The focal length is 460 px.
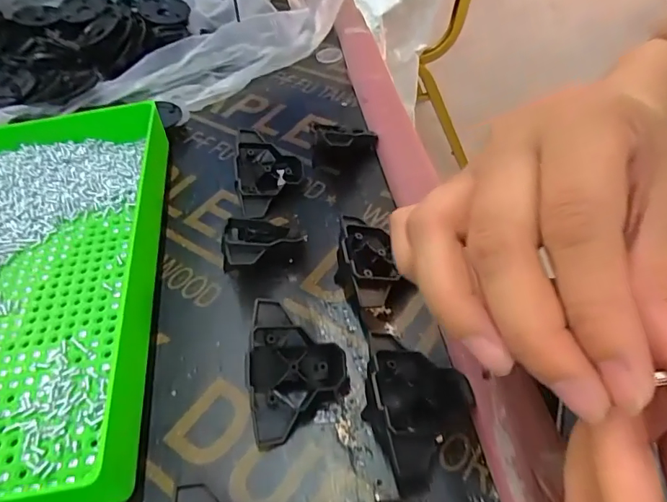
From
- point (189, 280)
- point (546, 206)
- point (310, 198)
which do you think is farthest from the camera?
point (310, 198)

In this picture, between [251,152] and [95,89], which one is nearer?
[251,152]

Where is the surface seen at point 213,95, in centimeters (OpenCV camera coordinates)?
(-9.8, -12.7, 37.7)

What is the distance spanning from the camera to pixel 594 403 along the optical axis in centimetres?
11.8

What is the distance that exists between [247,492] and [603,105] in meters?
0.187

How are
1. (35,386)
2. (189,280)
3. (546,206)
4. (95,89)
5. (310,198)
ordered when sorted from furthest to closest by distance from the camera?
(95,89), (310,198), (189,280), (35,386), (546,206)

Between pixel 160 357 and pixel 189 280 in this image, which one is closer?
pixel 160 357

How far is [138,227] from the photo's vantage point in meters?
0.276

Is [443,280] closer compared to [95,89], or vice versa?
[443,280]

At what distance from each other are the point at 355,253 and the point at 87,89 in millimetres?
276

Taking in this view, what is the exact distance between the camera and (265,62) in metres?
0.398

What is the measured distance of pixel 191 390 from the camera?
0.217 metres

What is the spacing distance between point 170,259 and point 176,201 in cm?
5.2

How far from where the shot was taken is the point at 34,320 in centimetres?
23.5

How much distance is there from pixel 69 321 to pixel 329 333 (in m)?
0.133

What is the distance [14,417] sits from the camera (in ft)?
0.663

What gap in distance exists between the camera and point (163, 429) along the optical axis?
0.206 meters

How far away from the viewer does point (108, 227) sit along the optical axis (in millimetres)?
276

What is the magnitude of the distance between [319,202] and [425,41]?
730 millimetres

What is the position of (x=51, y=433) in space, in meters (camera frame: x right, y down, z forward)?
(-0.121, 0.078, 0.195)

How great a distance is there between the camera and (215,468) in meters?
0.193

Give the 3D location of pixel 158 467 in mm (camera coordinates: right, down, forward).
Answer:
(-75, 93, 195)

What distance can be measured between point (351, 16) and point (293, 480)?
402 millimetres
